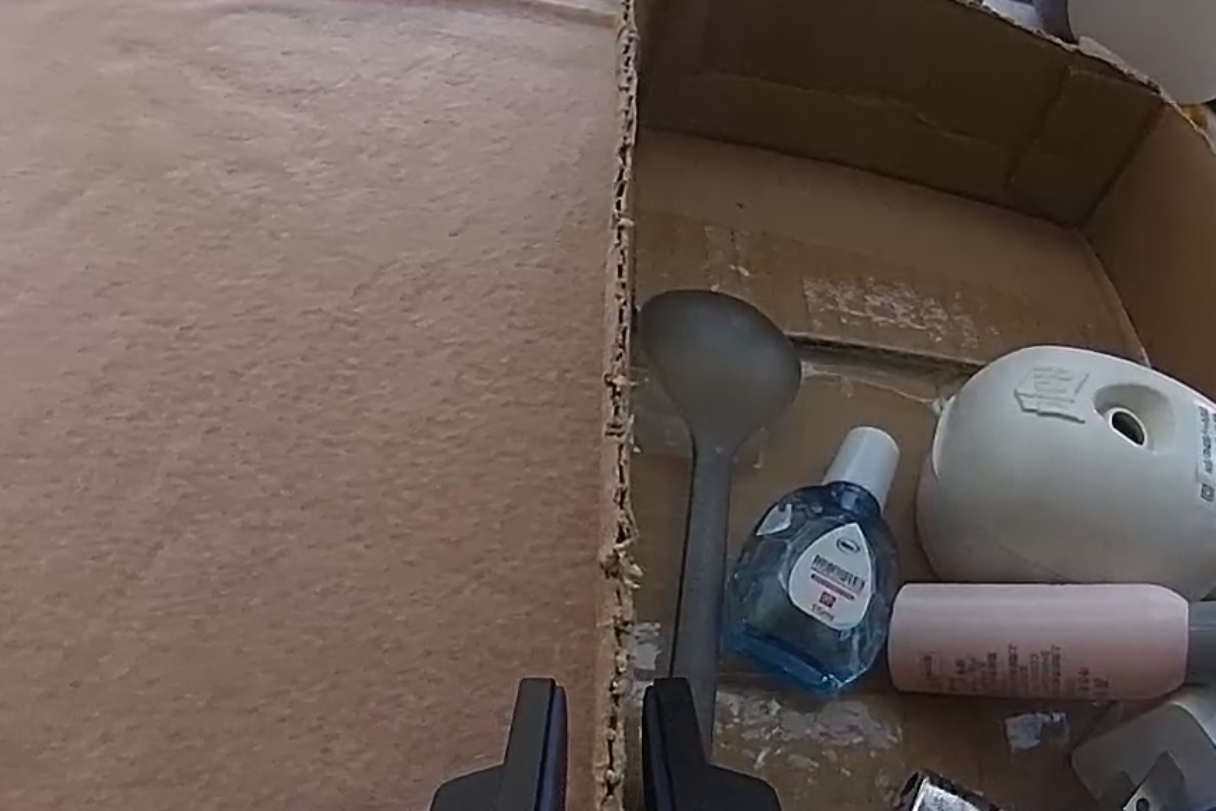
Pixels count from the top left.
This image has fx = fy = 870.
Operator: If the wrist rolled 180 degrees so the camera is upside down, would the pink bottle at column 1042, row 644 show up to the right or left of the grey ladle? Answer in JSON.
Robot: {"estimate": "left"}
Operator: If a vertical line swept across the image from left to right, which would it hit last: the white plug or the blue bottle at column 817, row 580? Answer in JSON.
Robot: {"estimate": "the white plug"}
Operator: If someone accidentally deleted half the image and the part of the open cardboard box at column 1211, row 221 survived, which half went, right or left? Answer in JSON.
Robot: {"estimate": "left"}
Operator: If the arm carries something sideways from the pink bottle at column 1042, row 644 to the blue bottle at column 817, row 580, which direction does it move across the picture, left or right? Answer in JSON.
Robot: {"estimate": "left"}
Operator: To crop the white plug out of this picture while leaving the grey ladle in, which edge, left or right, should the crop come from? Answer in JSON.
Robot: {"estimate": "right"}
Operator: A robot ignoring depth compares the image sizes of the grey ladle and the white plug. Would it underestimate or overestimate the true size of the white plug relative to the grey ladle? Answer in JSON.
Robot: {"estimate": "overestimate"}
